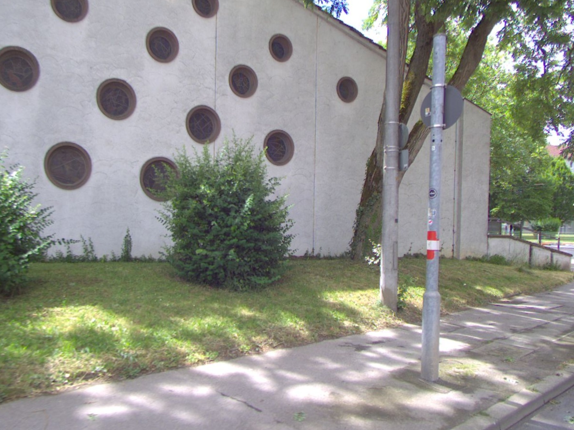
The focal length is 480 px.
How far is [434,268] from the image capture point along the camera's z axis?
10893 mm

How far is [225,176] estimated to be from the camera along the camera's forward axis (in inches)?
291

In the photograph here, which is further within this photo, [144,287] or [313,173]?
[313,173]

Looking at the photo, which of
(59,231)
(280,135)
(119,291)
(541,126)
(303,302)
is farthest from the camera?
(541,126)

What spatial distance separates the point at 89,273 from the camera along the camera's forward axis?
7.44 m

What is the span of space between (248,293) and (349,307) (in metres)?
1.49

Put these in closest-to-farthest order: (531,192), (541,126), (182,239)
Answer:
(182,239)
(541,126)
(531,192)

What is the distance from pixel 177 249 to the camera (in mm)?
7552

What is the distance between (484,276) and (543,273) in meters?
3.72

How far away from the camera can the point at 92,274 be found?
24.3 feet

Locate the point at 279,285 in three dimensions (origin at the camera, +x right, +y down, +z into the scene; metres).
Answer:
(-0.14, 1.11, 7.77)

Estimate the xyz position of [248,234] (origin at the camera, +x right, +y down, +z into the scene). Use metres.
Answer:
(-0.59, 0.28, 7.22)

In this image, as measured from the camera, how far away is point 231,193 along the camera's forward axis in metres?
7.32

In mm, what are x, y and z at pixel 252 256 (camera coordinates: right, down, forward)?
(-550, 618, 7394)

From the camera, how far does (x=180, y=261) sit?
7255 millimetres

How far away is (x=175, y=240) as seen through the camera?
7.84 m

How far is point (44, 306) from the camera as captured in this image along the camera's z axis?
17.0ft

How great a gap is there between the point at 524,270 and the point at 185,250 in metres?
10.6

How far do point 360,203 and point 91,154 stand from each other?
5.99 meters

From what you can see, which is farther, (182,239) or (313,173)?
(313,173)

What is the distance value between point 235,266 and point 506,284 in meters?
6.83

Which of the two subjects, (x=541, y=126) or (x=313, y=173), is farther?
(x=541, y=126)

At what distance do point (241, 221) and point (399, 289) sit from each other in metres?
2.69
